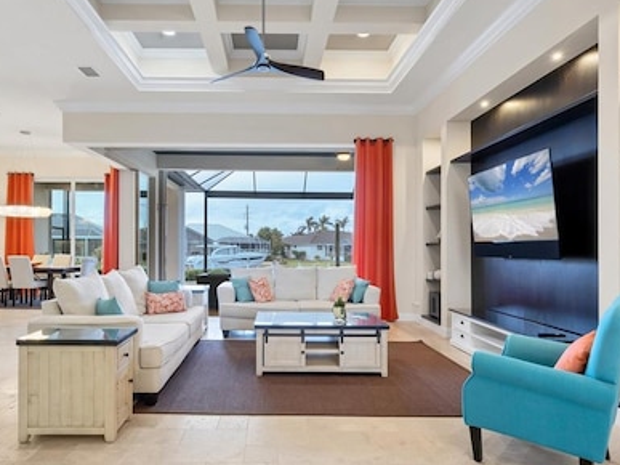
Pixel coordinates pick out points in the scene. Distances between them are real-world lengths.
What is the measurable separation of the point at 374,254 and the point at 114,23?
14.8 feet

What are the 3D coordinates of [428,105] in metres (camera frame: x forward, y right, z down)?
(6.92, 1.60, -1.74)

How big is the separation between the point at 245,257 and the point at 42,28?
24.7 feet

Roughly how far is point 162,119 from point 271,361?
14.2ft

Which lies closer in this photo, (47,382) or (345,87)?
(47,382)

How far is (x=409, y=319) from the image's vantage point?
7.32 metres

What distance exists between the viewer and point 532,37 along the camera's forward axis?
4.31 metres

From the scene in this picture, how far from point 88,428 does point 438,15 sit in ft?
14.8

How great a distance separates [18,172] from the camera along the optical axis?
10.3m

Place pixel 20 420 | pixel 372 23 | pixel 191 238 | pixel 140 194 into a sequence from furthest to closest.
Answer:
pixel 191 238
pixel 140 194
pixel 372 23
pixel 20 420

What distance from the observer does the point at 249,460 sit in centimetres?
257

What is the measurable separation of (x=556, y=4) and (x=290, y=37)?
2.86 meters

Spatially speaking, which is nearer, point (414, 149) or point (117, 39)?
point (117, 39)

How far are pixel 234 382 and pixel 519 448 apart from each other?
2.16 metres

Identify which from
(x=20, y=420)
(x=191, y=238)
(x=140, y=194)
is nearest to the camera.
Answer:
(x=20, y=420)

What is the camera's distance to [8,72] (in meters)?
5.73

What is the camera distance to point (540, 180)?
4160 mm

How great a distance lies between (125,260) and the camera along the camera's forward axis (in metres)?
9.10

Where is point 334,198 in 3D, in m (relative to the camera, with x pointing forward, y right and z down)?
(11.35, 0.51, -0.78)

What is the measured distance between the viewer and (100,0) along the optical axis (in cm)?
473

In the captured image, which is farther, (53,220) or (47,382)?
(53,220)

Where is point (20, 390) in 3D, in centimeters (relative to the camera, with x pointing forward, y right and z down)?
(269, -168, 91)

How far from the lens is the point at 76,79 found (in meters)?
5.98
